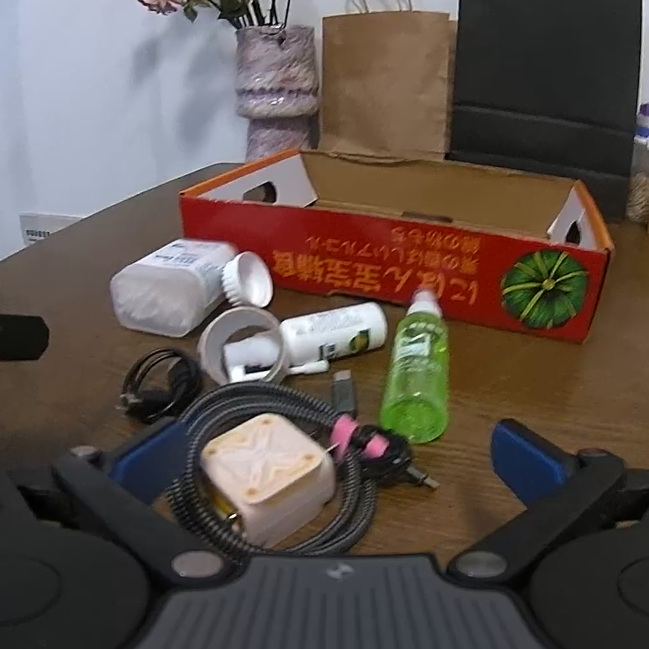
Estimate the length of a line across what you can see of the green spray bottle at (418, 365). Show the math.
Real span ≈ 3.2 cm
Opposite edges: (389, 360), (449, 372)
Span in the image = √((449 - 389)² + (372 - 360)²) = 61 px
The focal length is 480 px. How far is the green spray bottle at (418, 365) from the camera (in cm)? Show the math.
Depth = focal length × real span / span in the image = 480 × 3.2 / 61 = 25.2 cm
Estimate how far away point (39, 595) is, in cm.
4.2
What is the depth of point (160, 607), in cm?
4.5
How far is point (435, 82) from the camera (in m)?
0.64
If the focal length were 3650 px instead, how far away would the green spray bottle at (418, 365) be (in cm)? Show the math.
Depth = focal length × real span / span in the image = 3650 × 3.2 / 61 = 191.5 cm
